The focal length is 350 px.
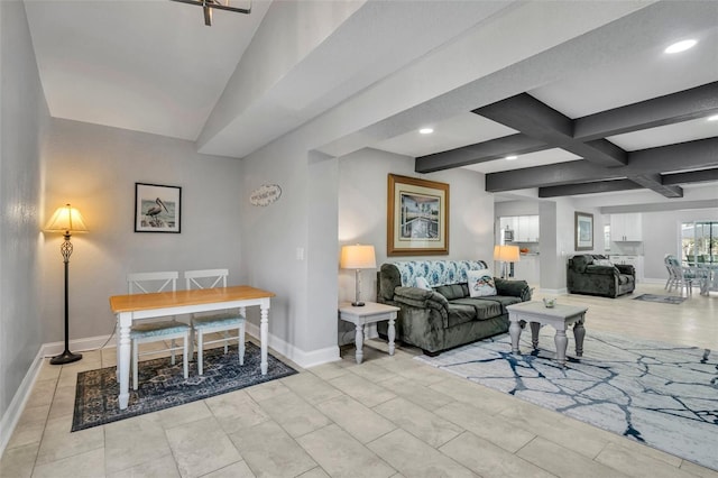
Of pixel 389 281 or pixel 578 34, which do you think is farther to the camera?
pixel 389 281

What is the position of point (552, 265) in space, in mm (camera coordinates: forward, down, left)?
(8477, 635, -4659)

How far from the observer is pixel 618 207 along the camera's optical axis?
9594mm

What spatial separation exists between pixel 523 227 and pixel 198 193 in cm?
920

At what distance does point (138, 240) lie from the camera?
4207 millimetres

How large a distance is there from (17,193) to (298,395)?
2.41 m

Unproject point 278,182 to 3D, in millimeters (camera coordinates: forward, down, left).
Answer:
(3908, -629, 890)

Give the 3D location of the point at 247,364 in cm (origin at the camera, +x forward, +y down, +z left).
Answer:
(348, 124, 110)

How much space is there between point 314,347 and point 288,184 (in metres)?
1.70

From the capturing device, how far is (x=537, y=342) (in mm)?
4141

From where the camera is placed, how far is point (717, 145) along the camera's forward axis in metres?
4.19

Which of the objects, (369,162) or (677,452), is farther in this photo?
(369,162)

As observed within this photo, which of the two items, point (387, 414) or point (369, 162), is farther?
point (369, 162)

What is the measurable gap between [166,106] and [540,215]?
8288mm

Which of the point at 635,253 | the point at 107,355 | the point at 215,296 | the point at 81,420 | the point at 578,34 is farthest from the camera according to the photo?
the point at 635,253

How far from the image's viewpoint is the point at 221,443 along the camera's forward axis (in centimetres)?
214

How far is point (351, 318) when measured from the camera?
362 centimetres

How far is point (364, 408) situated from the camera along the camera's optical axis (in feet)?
8.48

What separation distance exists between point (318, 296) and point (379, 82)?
206 cm

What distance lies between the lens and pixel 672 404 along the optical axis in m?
2.71

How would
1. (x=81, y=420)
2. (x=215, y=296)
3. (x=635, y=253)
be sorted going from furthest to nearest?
(x=635, y=253) → (x=215, y=296) → (x=81, y=420)

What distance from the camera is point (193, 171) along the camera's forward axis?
4566 millimetres

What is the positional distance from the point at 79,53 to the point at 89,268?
7.22ft
